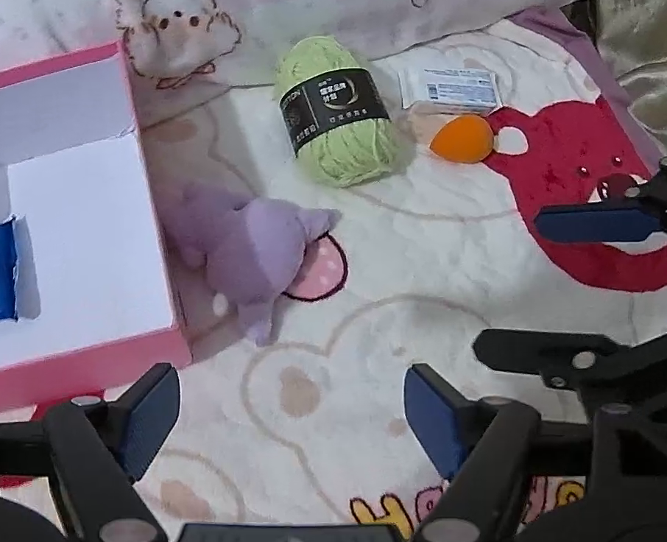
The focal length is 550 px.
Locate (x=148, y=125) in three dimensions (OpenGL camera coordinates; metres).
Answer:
(-0.150, 0.119, -0.420)

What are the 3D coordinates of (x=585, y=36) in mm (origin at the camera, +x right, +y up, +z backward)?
(279, 248, -513)

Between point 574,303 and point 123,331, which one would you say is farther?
point 574,303

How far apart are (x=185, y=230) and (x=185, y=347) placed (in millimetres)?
101

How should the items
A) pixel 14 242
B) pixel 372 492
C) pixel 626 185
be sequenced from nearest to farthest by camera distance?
pixel 372 492 < pixel 14 242 < pixel 626 185

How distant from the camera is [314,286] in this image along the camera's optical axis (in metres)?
0.40

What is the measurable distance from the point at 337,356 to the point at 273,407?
5.7cm

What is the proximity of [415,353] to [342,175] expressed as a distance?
0.14 metres

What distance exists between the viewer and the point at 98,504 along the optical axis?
6.4cm

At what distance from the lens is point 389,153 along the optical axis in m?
0.39

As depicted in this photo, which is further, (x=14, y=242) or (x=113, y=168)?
(x=113, y=168)

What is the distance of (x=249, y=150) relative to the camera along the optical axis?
1.402ft

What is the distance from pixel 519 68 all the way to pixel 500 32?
5.0 cm

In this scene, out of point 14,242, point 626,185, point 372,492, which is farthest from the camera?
point 626,185

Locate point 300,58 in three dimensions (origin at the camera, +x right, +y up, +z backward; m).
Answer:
(-0.022, 0.157, -0.385)

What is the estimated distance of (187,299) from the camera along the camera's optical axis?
15.03 inches

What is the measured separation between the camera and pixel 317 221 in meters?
0.40

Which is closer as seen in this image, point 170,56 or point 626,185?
point 170,56

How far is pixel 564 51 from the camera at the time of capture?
503 mm

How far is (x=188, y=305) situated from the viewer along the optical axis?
38.0 centimetres

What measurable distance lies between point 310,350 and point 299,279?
5.3cm

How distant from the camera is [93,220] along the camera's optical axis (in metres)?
0.39

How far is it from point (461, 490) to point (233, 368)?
309mm
